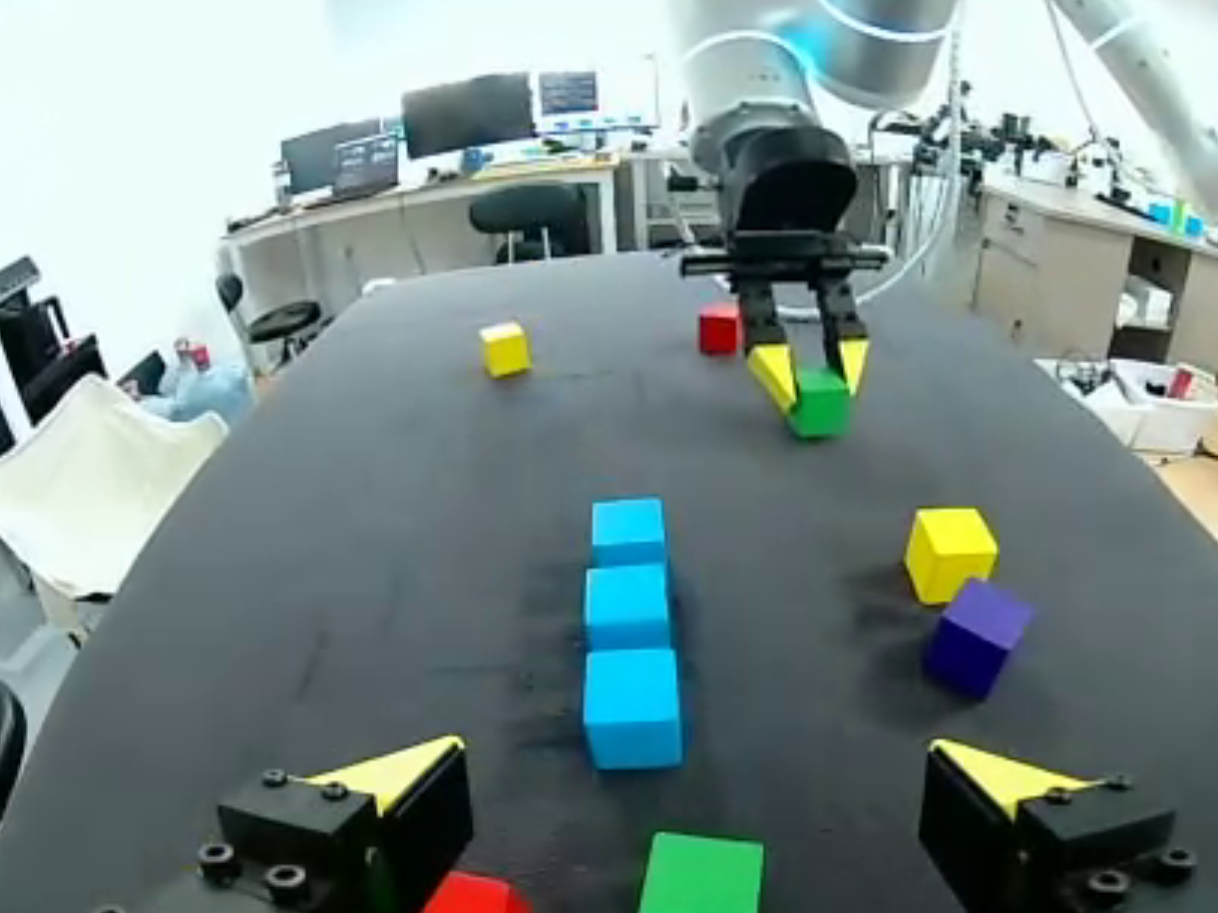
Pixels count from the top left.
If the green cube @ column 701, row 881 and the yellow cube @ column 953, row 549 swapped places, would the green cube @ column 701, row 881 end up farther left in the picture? no
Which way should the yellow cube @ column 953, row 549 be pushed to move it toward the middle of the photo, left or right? left
